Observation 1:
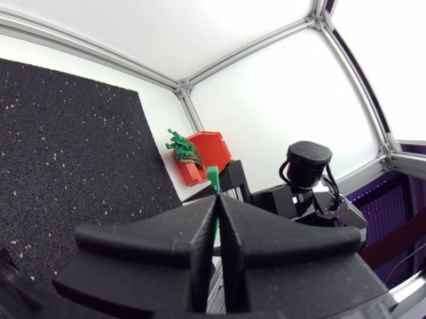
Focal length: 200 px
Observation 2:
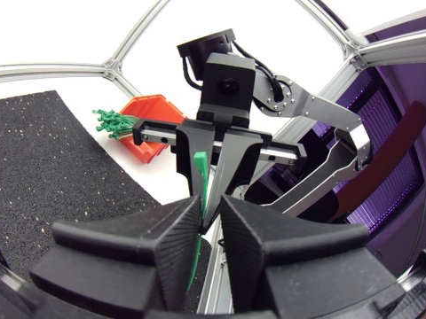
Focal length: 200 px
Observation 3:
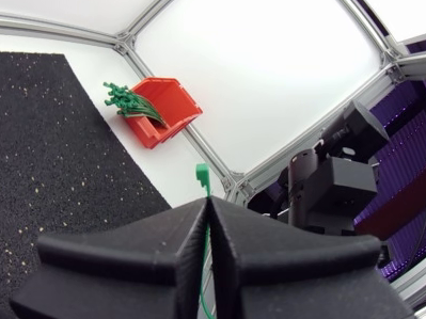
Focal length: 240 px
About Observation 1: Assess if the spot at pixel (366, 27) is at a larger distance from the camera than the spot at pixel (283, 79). no
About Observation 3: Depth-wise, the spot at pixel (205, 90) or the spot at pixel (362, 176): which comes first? the spot at pixel (362, 176)
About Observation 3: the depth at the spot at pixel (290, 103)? ~782 millimeters
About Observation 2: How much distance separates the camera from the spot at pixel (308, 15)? ~566 millimeters
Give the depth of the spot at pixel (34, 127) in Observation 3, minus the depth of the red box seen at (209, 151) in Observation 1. -461 millimeters
